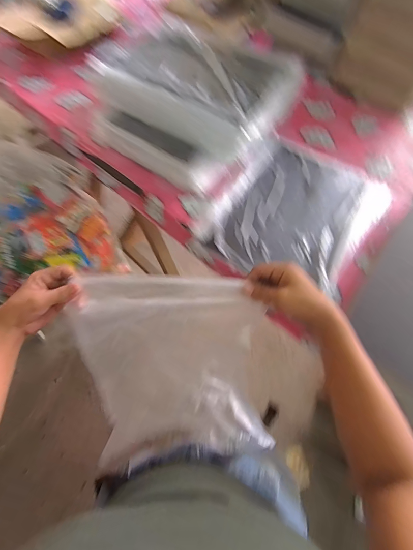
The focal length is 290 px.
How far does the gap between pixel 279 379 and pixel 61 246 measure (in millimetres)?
1086

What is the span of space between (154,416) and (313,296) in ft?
0.999

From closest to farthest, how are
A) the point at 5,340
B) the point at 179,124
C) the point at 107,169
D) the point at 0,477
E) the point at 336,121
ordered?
1. the point at 5,340
2. the point at 179,124
3. the point at 107,169
4. the point at 336,121
5. the point at 0,477

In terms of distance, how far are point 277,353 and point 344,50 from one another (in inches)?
46.66

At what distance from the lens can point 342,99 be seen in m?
0.894

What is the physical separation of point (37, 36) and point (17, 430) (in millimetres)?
1385

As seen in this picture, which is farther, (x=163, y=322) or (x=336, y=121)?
(x=336, y=121)

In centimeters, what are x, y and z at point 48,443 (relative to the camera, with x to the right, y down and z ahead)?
(-63.6, 67.7, 117.8)

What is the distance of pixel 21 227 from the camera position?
0.942m

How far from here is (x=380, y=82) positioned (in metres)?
0.865

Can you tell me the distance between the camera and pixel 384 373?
71.1 centimetres

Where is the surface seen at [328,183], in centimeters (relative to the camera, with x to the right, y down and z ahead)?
(29.0, -21.8, 70.0)

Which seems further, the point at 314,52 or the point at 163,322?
the point at 314,52

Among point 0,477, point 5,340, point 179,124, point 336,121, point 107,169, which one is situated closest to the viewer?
point 5,340

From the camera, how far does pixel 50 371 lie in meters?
1.295

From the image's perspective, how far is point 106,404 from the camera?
46.5 cm

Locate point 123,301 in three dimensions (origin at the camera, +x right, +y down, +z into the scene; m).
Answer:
(-0.123, 0.040, 0.436)

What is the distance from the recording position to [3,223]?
3.093 ft

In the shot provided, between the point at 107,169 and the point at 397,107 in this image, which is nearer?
the point at 107,169

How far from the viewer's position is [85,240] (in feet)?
3.354

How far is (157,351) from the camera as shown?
0.455m

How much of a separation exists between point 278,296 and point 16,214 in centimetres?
94.5

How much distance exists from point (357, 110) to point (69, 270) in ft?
3.047
